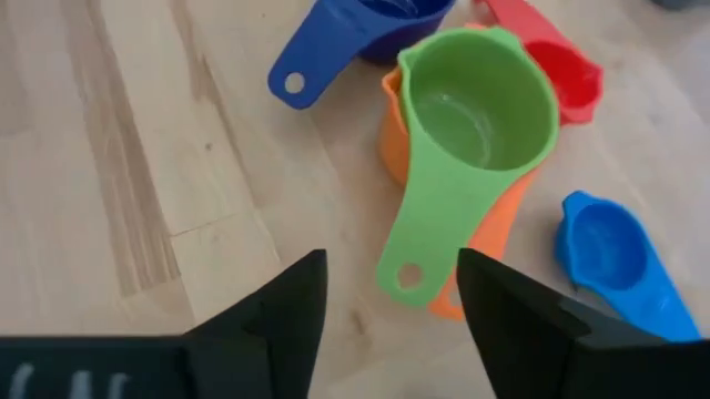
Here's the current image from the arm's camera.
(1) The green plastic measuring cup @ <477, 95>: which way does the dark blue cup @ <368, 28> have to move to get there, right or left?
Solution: right
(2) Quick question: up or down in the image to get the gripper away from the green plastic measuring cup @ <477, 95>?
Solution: down
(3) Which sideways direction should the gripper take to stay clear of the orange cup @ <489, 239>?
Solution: left
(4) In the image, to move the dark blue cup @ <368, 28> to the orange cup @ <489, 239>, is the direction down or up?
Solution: down
